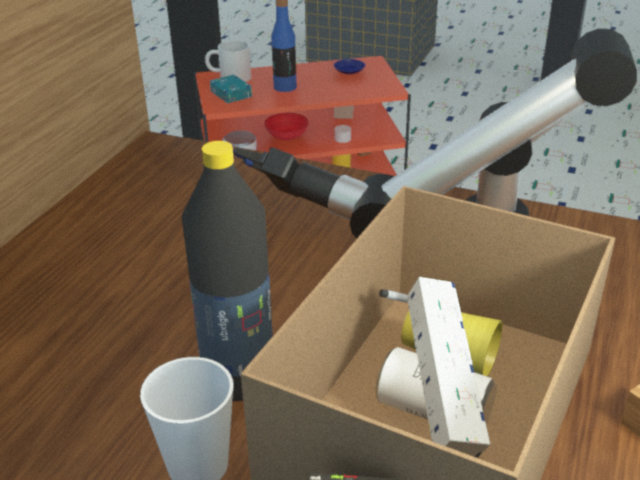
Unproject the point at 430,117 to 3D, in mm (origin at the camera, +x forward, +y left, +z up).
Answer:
(3517, -475, 526)

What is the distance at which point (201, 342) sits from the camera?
3.052 ft

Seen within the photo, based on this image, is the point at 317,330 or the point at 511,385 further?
the point at 511,385

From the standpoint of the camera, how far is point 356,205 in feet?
3.810

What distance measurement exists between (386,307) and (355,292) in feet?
0.438

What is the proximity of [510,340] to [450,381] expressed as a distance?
211mm

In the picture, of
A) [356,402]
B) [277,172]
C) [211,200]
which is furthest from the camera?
[277,172]

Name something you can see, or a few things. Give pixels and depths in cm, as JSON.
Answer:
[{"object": "cup", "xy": [190, 400], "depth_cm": 87.7}, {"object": "box", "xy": [446, 368], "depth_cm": 86.5}]

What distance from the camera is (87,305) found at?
3.646 feet

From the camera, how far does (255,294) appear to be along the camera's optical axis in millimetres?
885

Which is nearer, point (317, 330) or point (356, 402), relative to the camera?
point (317, 330)

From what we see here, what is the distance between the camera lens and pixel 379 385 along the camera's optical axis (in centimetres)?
91.2

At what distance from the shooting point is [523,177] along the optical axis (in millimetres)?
3085

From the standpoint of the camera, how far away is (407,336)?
98.4cm

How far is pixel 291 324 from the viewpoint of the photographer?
818 millimetres

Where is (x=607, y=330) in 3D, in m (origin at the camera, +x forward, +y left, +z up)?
(1.054, -0.370, -0.116)

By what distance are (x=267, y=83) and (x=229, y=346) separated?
1.323 meters

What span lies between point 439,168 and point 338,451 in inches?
19.99
